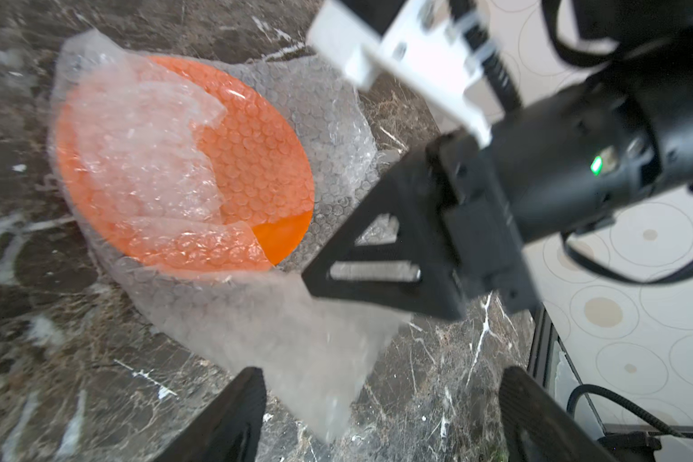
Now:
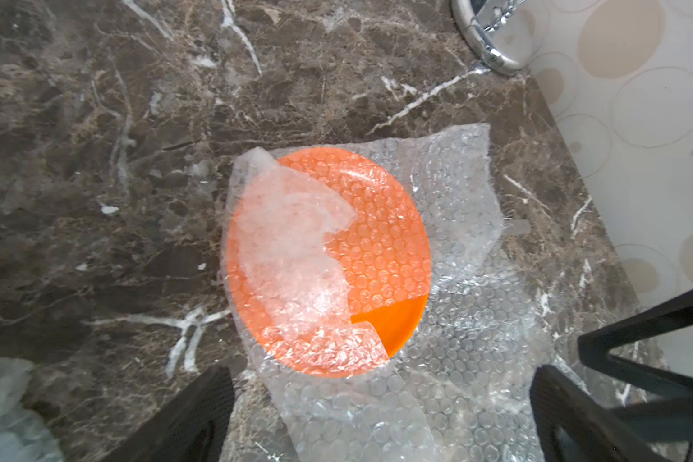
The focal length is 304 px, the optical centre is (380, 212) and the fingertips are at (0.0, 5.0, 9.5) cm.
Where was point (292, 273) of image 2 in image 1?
[152, 166]
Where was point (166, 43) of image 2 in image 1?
out of view
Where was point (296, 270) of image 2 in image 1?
[157, 163]
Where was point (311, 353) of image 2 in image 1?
[181, 250]
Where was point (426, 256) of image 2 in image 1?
[308, 177]
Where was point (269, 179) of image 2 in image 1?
[115, 66]
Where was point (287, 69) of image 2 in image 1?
out of view
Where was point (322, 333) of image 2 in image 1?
[192, 231]
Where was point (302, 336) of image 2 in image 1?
[169, 233]
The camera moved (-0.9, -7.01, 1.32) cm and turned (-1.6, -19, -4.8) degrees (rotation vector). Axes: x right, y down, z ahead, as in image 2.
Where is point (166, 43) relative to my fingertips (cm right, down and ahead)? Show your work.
Match in image 1: out of view, so can't triangulate
Depth ≈ 21.3 cm
Right of the camera ≈ -15.1 cm
Down from the camera ≈ -11.1 cm
Offset = (right, down, depth) - fingertips = (-15.1, -11.1, 21.3) - (0.0, 5.0, 9.5) = (-15.1, -16.1, 11.8) cm
Would the fingertips close on that exact spot? no
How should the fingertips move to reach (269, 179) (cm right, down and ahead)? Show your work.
Match in image 1: (115, 66)
Lens distortion: small
With the camera's turn undone = (115, 66) rotated by (1.6, 19, 4.8) degrees = (265, 69)
Shift in y = 69 - 179 = -110 px
Pixels from centre = 69 - 212 = -143 px
Depth = (focal length · move down - pixels from centre · move ahead) / shift = (304 · (-7.01) - (-143) · 1.32) / (-110) = (-2131.04 - (-188.76)) / (-110) = -1942.28 / (-110) = 17.7 cm
Right of the camera = (x - centre x) · depth / focal length = (269 - 380) · 17.7 / 304 = -6.5 cm
Down from the camera = (y - centre y) · depth / focal length = (179 - 212) · 17.7 / 304 = -1.9 cm
Offset = (right, down, depth) - fingertips = (-6.5, -1.9, 17.7) - (0.0, 5.0, 9.5) = (-6.5, -6.9, 8.2) cm
Would the fingertips close on that exact spot? no
